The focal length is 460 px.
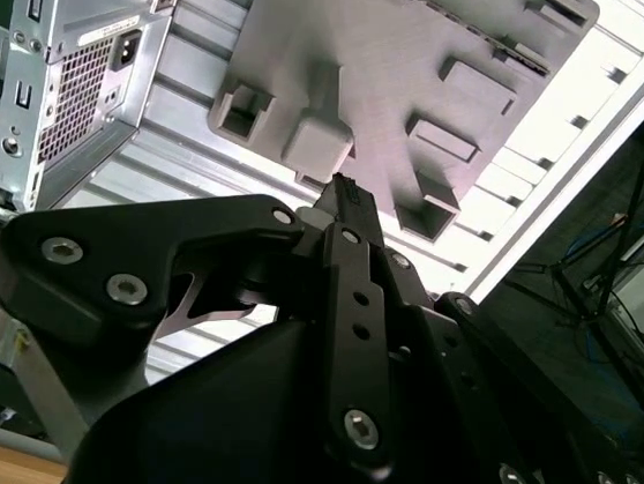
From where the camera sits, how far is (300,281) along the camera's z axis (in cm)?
11.2

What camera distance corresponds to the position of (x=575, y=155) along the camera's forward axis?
1.224 ft

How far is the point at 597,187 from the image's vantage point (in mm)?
1276

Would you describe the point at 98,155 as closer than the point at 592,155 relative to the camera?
Yes

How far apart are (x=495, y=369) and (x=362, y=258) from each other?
4.0 cm

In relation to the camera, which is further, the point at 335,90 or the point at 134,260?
the point at 335,90

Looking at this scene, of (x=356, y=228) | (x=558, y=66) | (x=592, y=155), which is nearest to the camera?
(x=356, y=228)

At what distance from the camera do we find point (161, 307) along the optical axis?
7.5 centimetres

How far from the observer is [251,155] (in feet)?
1.25

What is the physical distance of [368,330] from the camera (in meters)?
0.09

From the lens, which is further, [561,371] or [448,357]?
[561,371]

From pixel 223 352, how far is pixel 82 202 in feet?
1.28

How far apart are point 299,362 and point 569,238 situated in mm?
1477

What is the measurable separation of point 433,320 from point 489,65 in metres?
0.29

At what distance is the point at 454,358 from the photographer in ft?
0.29

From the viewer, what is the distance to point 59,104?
0.24 m

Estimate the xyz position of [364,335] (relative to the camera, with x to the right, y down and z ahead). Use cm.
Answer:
(0.8, 1.8, 8.8)

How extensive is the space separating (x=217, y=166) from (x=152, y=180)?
60 millimetres

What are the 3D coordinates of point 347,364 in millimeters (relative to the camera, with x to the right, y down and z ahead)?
(4, 20, 76)

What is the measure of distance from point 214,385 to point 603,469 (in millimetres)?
70

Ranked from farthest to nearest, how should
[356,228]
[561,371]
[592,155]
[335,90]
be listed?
1. [561,371]
2. [592,155]
3. [335,90]
4. [356,228]

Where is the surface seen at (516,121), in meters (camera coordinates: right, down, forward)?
(0.150, -0.092, 0.351)

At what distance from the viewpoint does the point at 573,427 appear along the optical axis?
89mm
